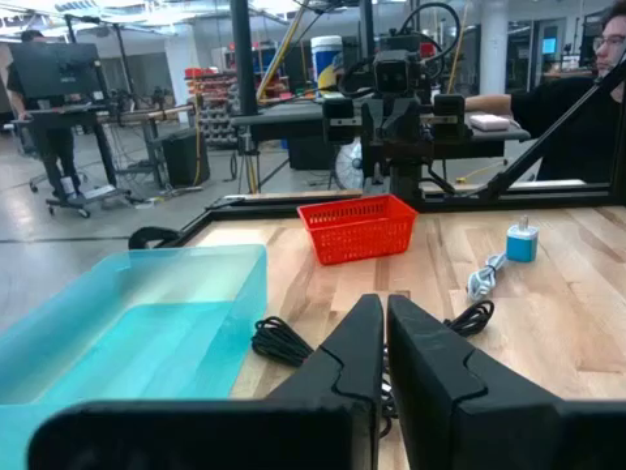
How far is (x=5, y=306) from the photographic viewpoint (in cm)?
218.1

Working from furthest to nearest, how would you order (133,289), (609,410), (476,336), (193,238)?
(193,238) > (133,289) > (476,336) > (609,410)

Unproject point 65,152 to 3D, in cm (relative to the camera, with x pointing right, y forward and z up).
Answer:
(-201.2, 360.2, 67.7)

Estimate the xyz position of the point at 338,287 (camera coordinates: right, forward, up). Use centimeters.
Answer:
(3.1, 49.1, -6.2)

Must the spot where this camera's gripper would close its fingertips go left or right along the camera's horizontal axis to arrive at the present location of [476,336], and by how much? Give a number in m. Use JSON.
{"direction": "right", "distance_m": 0.132}

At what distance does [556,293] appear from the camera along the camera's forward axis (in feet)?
1.35

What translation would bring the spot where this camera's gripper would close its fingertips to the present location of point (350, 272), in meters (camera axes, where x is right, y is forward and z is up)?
(0.029, 0.417, -0.026)

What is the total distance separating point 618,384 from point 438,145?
1.260 ft

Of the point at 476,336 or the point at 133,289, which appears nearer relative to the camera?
the point at 476,336

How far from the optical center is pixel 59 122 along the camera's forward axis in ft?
11.31

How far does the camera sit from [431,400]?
6.6 cm

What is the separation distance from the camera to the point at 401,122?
21.45 inches

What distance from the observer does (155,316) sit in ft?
1.58

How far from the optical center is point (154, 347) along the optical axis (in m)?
0.43

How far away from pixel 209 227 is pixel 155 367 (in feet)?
1.17

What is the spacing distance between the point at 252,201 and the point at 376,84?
33.6 centimetres

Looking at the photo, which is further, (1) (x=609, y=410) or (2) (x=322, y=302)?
(2) (x=322, y=302)

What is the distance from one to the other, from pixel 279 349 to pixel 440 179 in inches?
16.64

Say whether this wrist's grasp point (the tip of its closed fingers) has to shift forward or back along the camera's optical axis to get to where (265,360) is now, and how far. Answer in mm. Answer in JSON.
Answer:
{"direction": "forward", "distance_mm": 278}

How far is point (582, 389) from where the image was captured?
0.30 metres

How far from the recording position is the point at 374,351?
0.237 feet

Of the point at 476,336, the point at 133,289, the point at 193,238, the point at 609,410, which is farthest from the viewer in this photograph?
the point at 193,238

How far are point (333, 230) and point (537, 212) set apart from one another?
32.9cm

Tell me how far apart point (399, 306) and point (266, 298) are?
405mm

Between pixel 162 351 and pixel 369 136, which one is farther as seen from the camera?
pixel 369 136

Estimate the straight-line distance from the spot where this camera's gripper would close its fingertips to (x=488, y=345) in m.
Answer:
0.30

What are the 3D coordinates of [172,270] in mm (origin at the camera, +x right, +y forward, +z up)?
(-167, 519, -43)
